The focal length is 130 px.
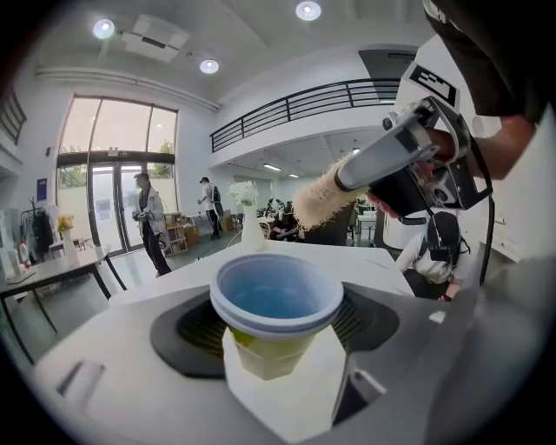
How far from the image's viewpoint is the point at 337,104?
2258 millimetres

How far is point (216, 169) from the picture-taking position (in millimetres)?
4384

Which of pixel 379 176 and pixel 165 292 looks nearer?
pixel 379 176

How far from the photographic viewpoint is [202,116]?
3610 millimetres

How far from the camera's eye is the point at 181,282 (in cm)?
32.4

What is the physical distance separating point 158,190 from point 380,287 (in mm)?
4599

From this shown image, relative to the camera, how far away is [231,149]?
363.0cm

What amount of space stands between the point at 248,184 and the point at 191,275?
0.389 m

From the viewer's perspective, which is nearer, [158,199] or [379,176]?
[379,176]

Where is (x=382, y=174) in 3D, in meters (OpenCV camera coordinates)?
(0.086, -0.037, 0.087)

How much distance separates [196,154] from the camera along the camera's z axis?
12.062 ft

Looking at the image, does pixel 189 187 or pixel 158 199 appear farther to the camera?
pixel 189 187

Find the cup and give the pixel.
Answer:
[275,301]

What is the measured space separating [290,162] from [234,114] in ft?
8.656

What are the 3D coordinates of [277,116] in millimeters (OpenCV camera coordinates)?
(17, -2729, 2946)

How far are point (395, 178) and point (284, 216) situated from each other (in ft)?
6.527

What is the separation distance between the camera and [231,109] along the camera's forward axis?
353.9cm

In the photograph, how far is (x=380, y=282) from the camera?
0.274 metres
